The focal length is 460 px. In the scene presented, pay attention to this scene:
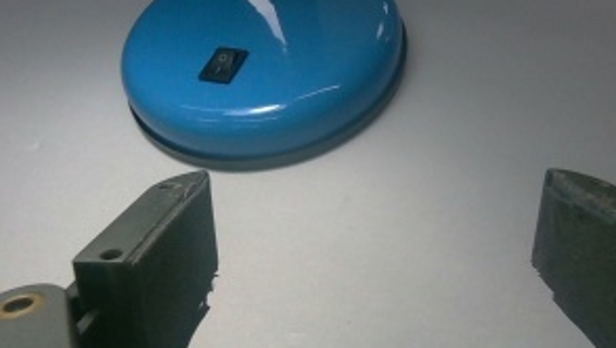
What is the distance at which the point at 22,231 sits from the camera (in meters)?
0.200

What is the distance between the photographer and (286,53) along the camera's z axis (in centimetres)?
20.7

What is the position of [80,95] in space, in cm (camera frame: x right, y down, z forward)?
(-11.8, -4.1, 25.0)

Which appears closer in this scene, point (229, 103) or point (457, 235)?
point (457, 235)

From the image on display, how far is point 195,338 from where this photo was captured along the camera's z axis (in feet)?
0.520

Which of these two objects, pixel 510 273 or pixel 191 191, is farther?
pixel 510 273

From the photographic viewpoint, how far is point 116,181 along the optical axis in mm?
210

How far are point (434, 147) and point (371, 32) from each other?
6.1cm

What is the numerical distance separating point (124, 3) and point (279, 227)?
0.201 metres

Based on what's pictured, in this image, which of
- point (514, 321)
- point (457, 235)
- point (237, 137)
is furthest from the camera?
point (237, 137)

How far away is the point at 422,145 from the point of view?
194mm

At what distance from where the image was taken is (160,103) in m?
0.204

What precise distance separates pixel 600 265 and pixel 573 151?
4.77 inches

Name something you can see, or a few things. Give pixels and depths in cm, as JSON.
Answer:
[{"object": "blue lamp", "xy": [260, 51], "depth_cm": 21.0}]

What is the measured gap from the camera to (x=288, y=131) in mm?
191

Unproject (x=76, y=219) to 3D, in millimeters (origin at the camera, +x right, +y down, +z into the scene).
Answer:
(-98, 20, 200)

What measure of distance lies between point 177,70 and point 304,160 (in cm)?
7.1

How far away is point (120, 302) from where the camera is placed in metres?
0.069
